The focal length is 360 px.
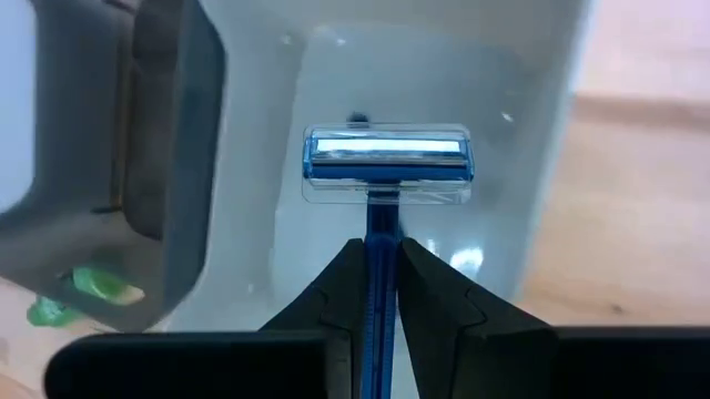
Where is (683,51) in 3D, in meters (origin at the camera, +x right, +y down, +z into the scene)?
(0.144, -0.064, 0.156)

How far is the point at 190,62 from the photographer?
145 millimetres

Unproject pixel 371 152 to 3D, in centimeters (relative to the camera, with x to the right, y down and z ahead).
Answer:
(0.5, -1.1, 8.9)

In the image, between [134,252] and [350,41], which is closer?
[350,41]

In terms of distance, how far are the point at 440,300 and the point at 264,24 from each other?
16.0 centimetres

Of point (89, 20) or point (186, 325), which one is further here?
point (89, 20)

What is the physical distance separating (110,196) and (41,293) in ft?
0.296

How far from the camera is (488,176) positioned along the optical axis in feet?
0.603

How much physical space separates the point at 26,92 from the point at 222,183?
143mm

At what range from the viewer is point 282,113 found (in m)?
0.208

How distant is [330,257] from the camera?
219 mm

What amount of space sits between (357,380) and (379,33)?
175 millimetres

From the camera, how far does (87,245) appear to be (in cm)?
24.2

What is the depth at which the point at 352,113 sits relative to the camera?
0.204 meters

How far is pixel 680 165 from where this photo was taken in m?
0.160

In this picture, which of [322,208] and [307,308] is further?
[322,208]

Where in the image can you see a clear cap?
[386, 166]

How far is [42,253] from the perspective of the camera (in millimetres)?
219
